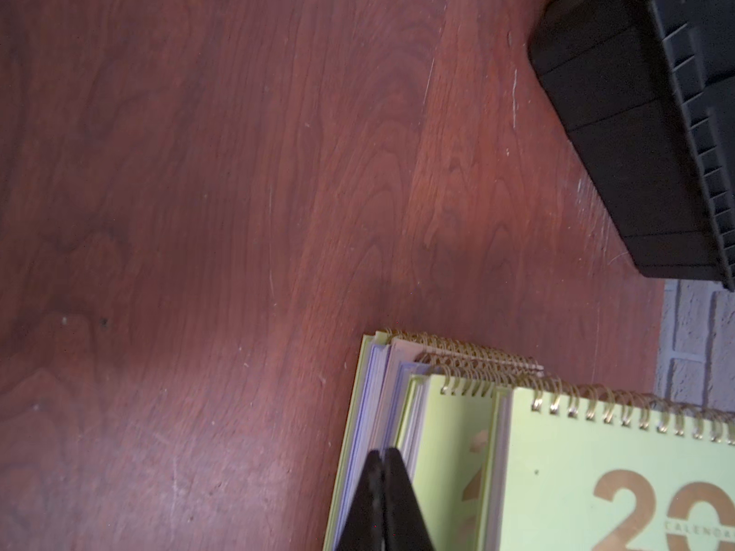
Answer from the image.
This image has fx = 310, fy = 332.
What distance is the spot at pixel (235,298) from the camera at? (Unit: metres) 0.167m
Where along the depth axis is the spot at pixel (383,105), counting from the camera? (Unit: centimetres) 21.2cm
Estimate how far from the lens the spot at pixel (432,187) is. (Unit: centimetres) 23.6cm
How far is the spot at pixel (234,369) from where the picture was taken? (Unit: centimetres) 16.7cm
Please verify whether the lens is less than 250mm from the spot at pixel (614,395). Yes
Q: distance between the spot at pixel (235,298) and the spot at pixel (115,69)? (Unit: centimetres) 10.7cm
